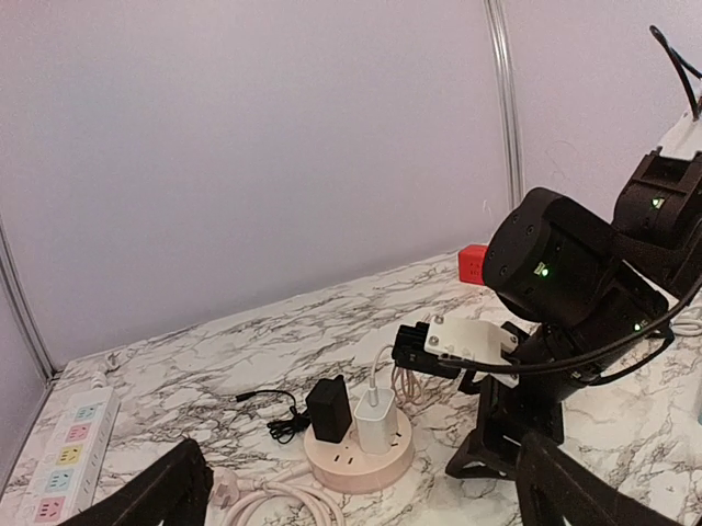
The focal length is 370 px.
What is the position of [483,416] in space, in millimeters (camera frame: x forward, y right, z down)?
(238, 88, 103)

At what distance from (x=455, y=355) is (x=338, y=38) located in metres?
0.688

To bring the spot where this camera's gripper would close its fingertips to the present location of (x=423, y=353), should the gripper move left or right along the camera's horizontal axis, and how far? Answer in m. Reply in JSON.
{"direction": "right", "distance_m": 0.047}

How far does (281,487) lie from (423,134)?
0.747m

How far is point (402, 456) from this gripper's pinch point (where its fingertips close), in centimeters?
22.5

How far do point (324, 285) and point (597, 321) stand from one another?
632 mm

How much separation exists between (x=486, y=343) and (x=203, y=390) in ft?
1.261

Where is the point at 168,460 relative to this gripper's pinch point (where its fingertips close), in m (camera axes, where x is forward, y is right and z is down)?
(-0.015, -0.049, -0.005)

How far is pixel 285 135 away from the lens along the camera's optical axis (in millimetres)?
678

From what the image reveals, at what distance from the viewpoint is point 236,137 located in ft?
2.105

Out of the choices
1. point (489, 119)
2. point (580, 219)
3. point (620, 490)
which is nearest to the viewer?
point (580, 219)

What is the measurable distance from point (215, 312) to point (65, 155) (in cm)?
43.5

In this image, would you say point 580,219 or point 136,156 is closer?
point 580,219

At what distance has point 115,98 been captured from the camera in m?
0.529

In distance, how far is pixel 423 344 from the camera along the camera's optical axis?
10.45 inches

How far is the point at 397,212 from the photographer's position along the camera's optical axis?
81.4 centimetres

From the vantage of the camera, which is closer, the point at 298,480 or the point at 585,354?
the point at 585,354

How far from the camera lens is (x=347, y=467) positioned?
28.1 centimetres

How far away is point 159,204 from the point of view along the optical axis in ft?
2.013

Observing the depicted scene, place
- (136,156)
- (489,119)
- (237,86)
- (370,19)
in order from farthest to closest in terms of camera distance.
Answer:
(489,119)
(370,19)
(237,86)
(136,156)

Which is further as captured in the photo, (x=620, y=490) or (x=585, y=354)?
(x=620, y=490)

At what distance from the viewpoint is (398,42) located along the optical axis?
0.715 metres

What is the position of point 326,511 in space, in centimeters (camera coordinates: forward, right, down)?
(26.3, -2.6, 19.9)

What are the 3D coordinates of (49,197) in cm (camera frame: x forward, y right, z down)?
(51.8, -57.4, -13.6)

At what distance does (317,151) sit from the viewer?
711 mm

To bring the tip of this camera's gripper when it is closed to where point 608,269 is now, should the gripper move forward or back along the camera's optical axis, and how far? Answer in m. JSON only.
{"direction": "forward", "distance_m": 0.091}

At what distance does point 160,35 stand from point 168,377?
1.993 ft
